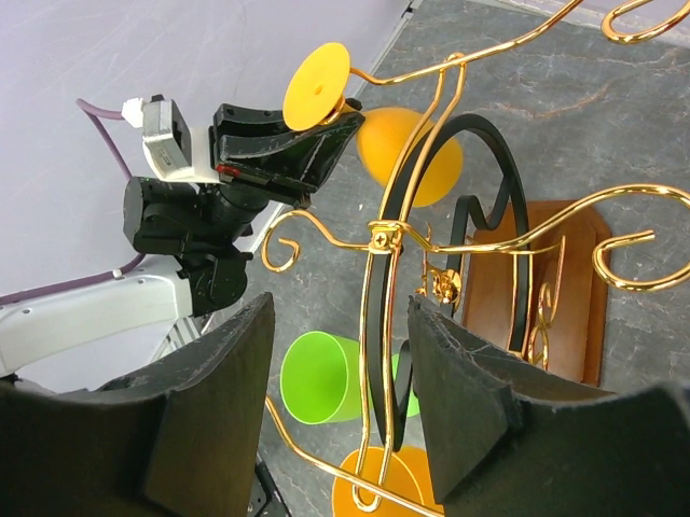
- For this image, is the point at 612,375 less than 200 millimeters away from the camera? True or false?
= False.
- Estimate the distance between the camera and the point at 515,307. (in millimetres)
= 420
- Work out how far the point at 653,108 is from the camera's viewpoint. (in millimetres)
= 416
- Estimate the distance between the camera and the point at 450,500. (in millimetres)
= 93
